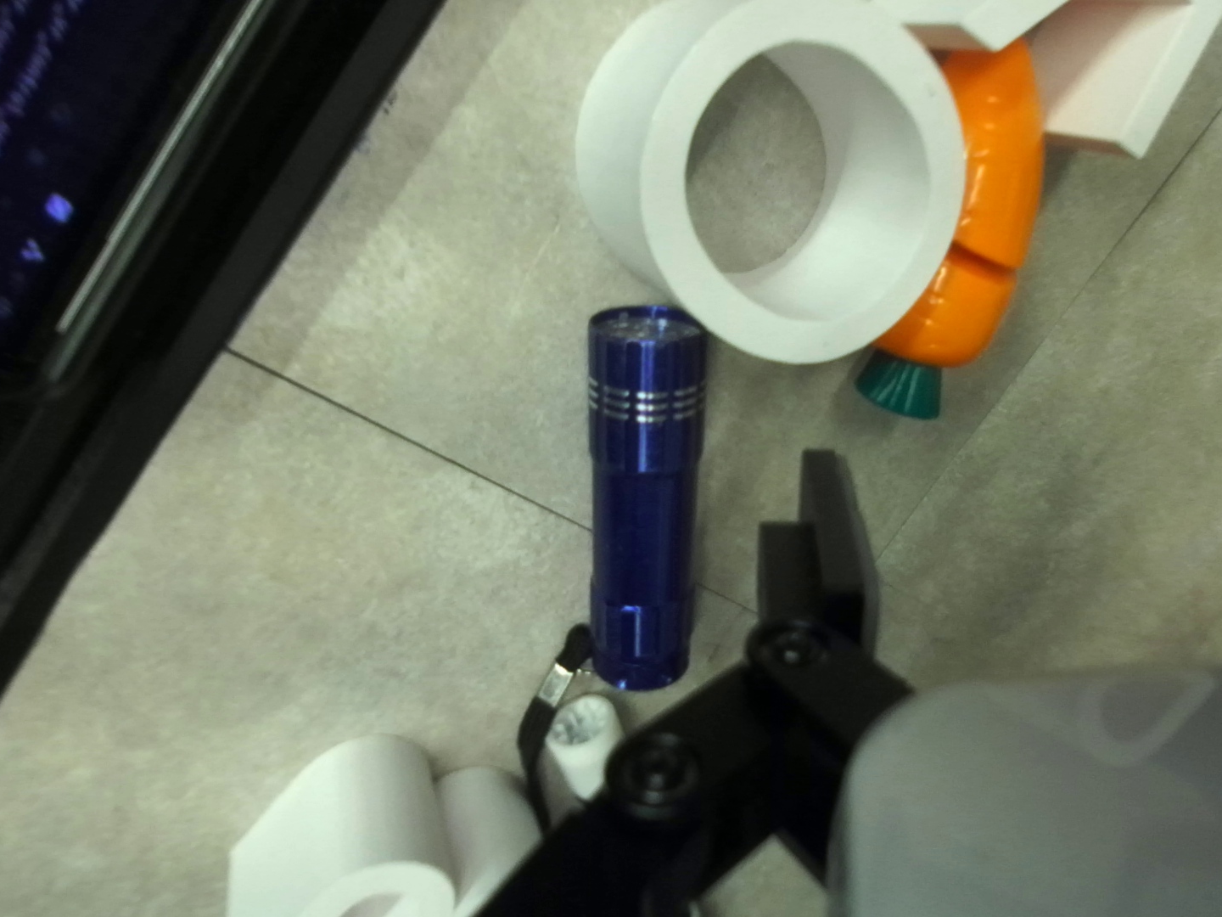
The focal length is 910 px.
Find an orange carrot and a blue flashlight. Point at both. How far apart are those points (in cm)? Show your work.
Orange carrot: at (1003, 171), depth ≈ 18.6 cm
Blue flashlight: at (643, 509), depth ≈ 19.5 cm
Gap across the image ≈ 10.2 cm
Depth gap = 19.5 - 18.6 = 0.9 cm
Total distance = sqrt(gap across the image^2 + depth gap^2) = sqrt(10.2^2 + 0.9^2) = 10.2 cm
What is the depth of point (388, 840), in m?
0.191
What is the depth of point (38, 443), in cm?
16.5
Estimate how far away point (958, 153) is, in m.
0.169
